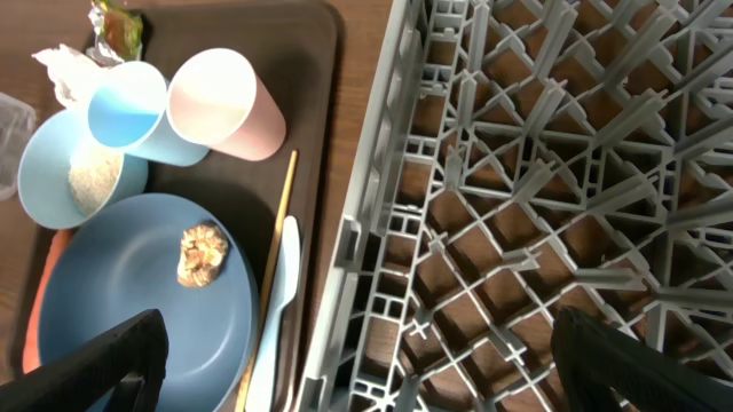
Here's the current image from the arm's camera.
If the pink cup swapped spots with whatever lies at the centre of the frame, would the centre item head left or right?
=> Left
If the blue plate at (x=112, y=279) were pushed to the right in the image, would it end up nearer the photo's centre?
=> Yes
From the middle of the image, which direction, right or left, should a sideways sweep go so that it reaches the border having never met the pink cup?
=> Right
